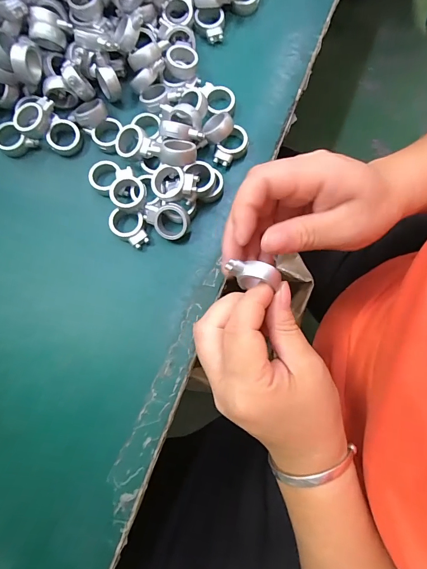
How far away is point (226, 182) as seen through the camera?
26.7cm

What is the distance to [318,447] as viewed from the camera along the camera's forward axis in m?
0.182

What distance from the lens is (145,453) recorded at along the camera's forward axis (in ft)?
0.742

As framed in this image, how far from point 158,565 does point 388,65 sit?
138.1cm

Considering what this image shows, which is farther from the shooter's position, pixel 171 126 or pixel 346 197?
pixel 171 126

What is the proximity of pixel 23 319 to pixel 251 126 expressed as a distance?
23.7 cm

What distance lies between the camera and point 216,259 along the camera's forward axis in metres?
0.255

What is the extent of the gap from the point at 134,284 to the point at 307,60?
0.797ft

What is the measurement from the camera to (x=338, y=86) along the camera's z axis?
1.068 m

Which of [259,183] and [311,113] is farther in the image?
[311,113]

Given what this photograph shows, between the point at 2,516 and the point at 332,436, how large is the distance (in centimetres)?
22.2

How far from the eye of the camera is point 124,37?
0.260 metres

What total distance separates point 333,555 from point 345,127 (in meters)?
1.191

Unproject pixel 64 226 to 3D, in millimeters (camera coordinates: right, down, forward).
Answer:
(-118, -46, 263)

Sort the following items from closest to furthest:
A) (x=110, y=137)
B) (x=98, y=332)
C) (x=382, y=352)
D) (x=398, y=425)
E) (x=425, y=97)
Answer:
(x=398, y=425) < (x=382, y=352) < (x=98, y=332) < (x=110, y=137) < (x=425, y=97)

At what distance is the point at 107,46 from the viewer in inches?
9.89

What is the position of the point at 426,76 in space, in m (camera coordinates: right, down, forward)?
(0.677, -0.663, 1.057)

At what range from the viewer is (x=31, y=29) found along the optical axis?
25.5cm

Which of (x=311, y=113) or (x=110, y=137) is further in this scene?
(x=311, y=113)

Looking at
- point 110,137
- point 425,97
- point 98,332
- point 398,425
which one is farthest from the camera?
point 425,97

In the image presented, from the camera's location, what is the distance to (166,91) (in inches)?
10.39

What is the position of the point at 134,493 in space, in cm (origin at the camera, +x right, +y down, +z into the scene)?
(-5.2, 13.9, 22.1)
